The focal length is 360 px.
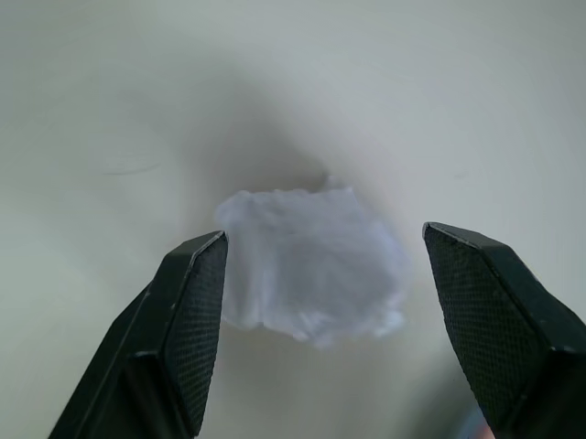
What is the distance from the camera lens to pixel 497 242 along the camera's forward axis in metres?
0.077

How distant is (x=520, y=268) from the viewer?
6.9 centimetres

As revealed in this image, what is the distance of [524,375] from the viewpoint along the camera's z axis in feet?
0.197

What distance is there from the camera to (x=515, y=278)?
2.62 inches

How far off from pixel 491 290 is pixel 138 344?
64 millimetres

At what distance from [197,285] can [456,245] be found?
5.8 centimetres

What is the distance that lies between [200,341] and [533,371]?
0.194ft

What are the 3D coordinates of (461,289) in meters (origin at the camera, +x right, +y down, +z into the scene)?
(0.038, 0.016, 0.080)

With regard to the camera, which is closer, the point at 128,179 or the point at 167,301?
the point at 167,301

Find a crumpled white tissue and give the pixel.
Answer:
[311, 265]

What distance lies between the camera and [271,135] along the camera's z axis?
0.168 m

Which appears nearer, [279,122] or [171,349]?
[171,349]

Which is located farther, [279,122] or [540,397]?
[279,122]

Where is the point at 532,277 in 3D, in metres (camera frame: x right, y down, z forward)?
(0.045, 0.011, 0.067)

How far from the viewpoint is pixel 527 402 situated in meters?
0.060

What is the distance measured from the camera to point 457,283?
0.082m

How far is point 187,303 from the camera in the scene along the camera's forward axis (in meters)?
0.067
